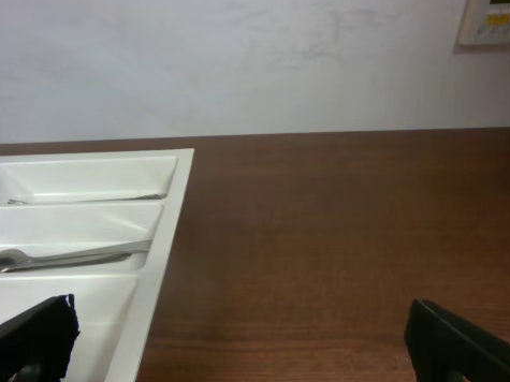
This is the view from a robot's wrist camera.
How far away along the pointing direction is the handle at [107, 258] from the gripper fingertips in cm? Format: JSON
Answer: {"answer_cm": 23.8}
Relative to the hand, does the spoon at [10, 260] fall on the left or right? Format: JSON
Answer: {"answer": "left"}
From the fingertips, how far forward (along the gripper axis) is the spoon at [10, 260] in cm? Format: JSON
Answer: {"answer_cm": 22.4}
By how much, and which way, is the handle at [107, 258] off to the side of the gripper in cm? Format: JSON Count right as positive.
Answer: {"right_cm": -14.2}
